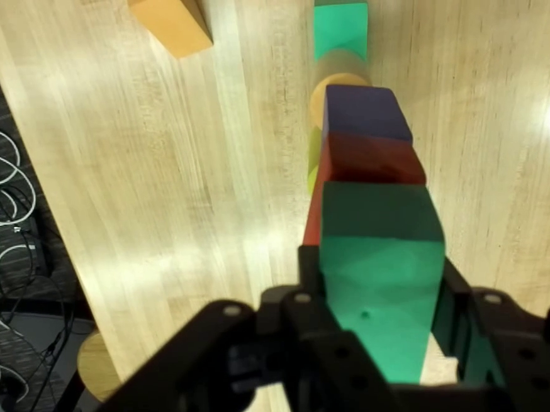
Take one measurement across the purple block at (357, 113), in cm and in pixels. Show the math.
Physical size ~ 3.8 cm
Edges: (324, 113), (402, 115)
Apparent size = sqrt((402 - 324)**2 + (115 - 113)**2) = 78 px
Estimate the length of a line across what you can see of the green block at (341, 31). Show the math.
Physical size ~ 3.6 cm
Edges: (314, 31), (367, 31)
Apparent size = 367 - 314 = 53 px
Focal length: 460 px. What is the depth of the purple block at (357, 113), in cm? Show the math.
Distance from the camera = focal length * physical size / apparent size = 460 * 3.8 / 78 = 22.4 cm
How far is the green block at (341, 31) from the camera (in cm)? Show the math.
Distance from the camera = focal length * physical size / apparent size = 460 * 3.6 / 53 = 31.2 cm
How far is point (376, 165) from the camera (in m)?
0.17
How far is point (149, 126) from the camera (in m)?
0.45
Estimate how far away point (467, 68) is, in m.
0.40
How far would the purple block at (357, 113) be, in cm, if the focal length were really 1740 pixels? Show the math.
Distance from the camera = focal length * physical size / apparent size = 1740 * 3.8 / 78 = 84.8 cm
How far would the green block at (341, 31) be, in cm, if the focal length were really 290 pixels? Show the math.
Distance from the camera = focal length * physical size / apparent size = 290 * 3.6 / 53 = 19.7 cm
